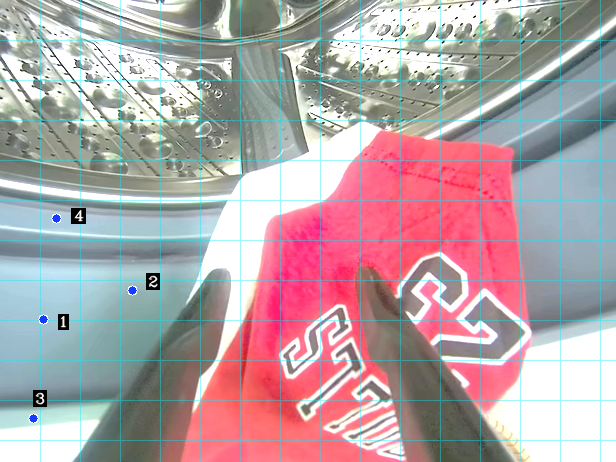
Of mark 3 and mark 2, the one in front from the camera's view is mark 3.
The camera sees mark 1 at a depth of 11.2 centimeters.
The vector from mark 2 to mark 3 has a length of 5.3 centimeters.
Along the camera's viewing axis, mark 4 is 13.2 centimeters out.
